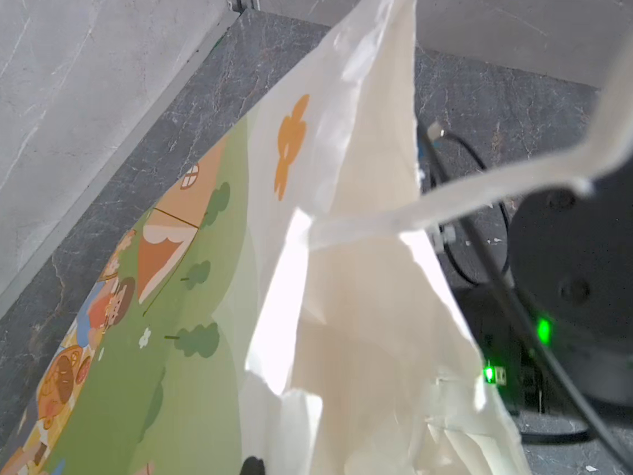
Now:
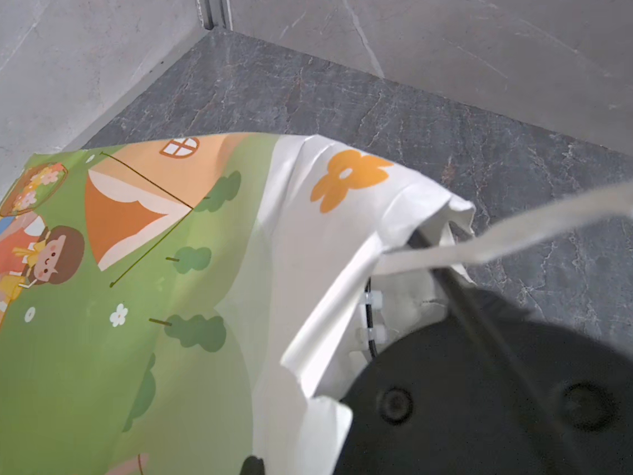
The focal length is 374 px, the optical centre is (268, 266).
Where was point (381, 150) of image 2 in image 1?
[429, 122]
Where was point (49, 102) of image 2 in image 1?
[105, 104]
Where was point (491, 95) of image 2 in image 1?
[531, 54]
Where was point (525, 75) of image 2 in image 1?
[566, 32]
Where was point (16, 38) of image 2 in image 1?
[76, 46]
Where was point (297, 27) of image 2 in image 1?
[327, 1]
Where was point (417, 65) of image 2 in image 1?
[454, 30]
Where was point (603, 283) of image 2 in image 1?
out of view
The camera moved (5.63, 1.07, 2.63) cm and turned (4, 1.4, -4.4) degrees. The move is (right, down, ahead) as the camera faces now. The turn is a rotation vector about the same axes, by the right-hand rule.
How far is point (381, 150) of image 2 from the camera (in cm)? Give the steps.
In image 1: (429, 122)
Lens distortion: small, but non-square pixels can throw off triangulation
Depth by eye ≈ 40.1 cm
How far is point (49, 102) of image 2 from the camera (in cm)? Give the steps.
In image 1: (105, 104)
Lens distortion: small, but non-square pixels can throw off triangulation
Depth by eye ≈ 41.8 cm
